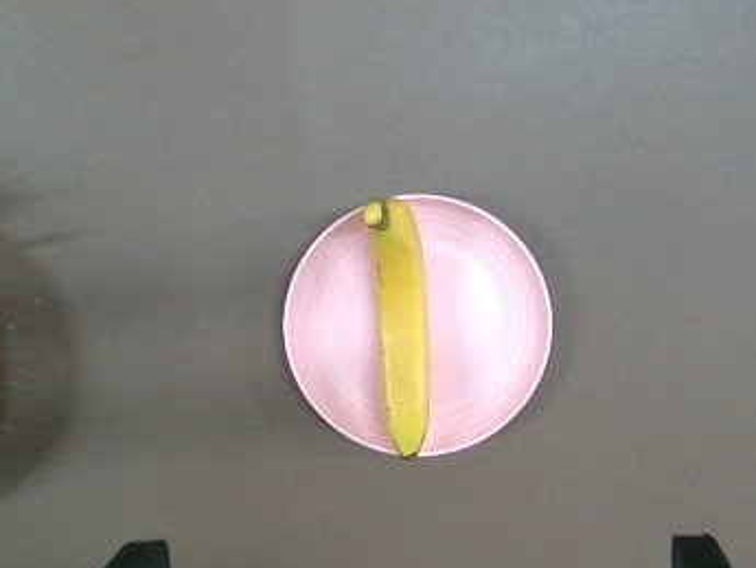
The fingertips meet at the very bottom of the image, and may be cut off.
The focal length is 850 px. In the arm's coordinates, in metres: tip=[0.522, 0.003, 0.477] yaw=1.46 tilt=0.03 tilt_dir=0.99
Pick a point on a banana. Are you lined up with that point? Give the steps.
Banana: at (388, 218)
Where the gripper would land: (442, 243)
Gap right in the picture ≈ -0.034 m
Gap up in the picture ≈ 0.026 m
Picture right, in the arm's axes = (cos(yaw), sin(yaw)) = (cos(1.46), sin(1.46)) = (0.111, 0.994)
Picture up, in the arm's axes = (-sin(yaw), cos(yaw)) = (-0.994, 0.111)
Move = gap right · picture right + gap up · picture up = -0.034 · (0.111, 0.994) + 0.026 · (-0.994, 0.111) = (-0.030, -0.031) m
Target = tip + move = (0.522, 0.003) + (-0.030, -0.031) = (0.492, -0.028) m
Length of the move = √((-0.030)² + (-0.031)²) = 0.043 m
Lined up (within 0.02 m)? 0.043 ≥ 0.02, so no
